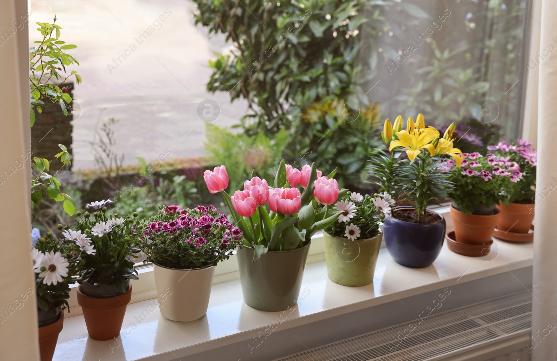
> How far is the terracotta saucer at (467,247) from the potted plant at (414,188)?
Approx. 0.9 feet
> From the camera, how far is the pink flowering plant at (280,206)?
Approx. 4.1 feet
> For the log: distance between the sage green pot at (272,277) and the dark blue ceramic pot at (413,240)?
Approx. 1.3 feet
